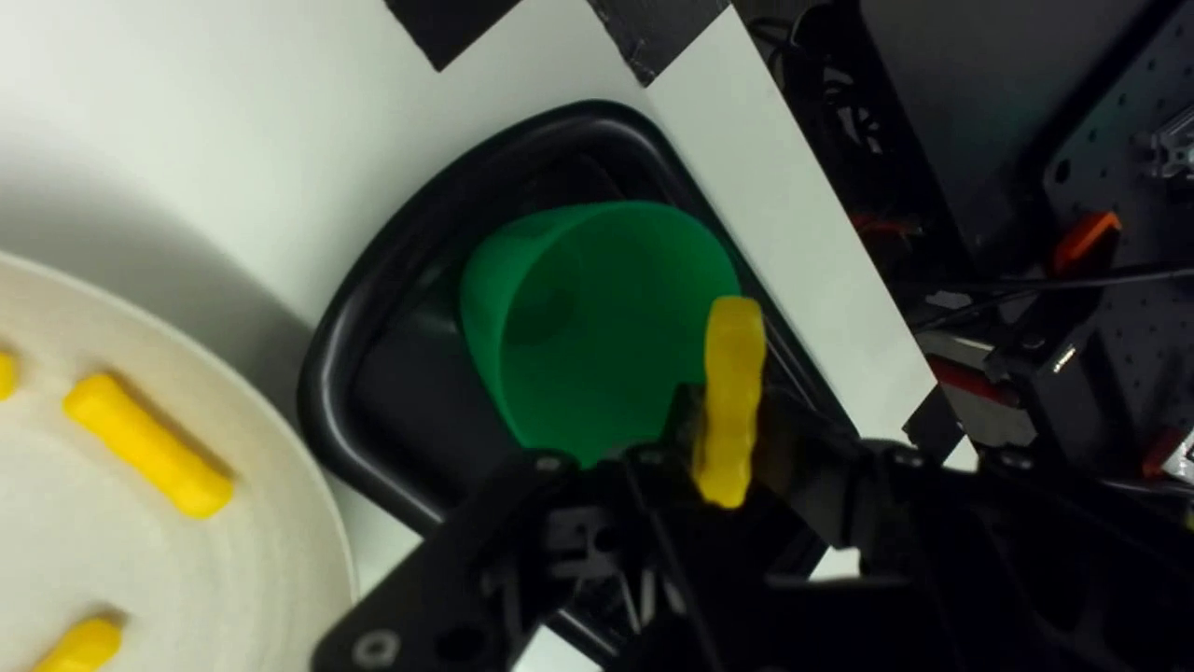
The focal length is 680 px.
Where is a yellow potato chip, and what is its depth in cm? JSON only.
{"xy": [734, 359], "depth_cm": 15.1}
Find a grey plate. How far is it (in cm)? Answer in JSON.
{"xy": [215, 582], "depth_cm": 22.2}
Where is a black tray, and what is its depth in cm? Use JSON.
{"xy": [395, 384], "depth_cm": 24.1}
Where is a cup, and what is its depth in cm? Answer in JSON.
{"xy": [607, 328], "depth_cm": 25.3}
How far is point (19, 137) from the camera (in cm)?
18.2
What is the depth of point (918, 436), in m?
0.388
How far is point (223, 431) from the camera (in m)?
0.208
